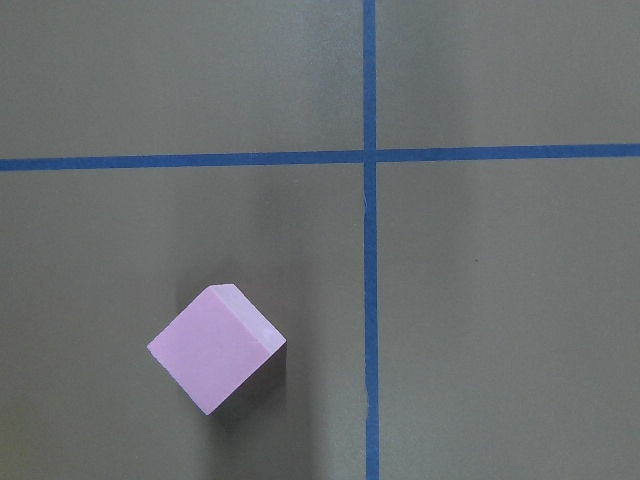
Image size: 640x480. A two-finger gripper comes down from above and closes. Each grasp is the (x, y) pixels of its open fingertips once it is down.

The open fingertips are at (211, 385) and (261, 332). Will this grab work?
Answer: No

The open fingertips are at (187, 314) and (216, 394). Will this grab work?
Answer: No

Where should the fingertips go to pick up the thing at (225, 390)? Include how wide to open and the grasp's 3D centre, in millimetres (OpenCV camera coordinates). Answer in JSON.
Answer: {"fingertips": [[173, 383], [264, 295]], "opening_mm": 88, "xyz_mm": [-70, 70, 319]}

